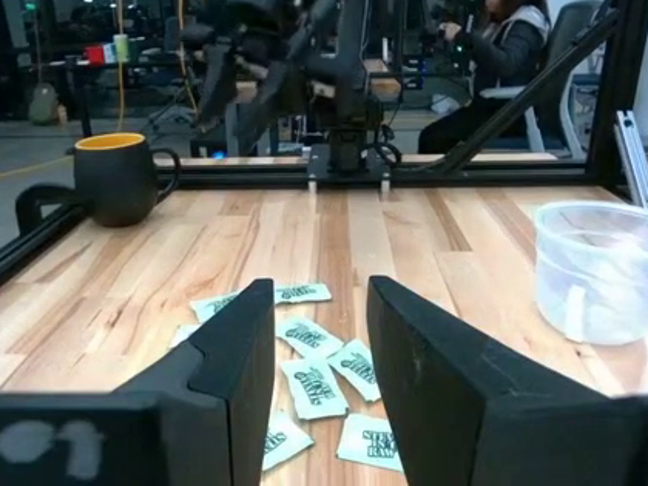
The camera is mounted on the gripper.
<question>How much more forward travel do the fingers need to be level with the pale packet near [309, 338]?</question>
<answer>0.249 m along the approach axis.</answer>
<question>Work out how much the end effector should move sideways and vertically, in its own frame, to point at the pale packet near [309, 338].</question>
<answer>It's 0.012 m to the right and 0.178 m down.</answer>
